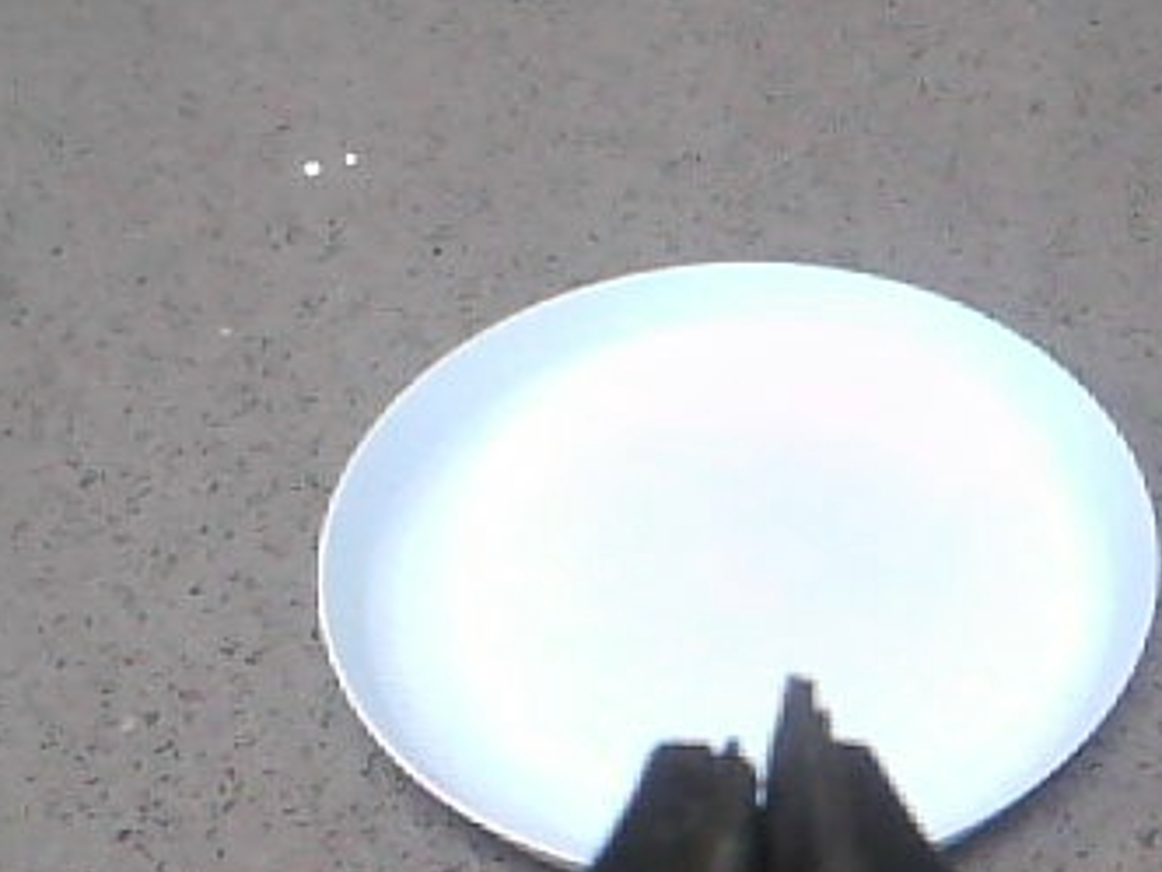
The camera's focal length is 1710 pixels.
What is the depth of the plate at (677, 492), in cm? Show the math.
Physical span ≈ 18.4 cm
Edges: (321, 585), (1152, 529)
Apparent span = sqrt((1152 - 321)^2 + (585 - 529)^2) = 833 px
Distance = focal length * physical span / apparent span = 1710 * 18.4 / 833 = 37.8 cm
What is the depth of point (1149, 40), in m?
0.558
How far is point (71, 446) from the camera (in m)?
0.438
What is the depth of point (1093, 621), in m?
0.377
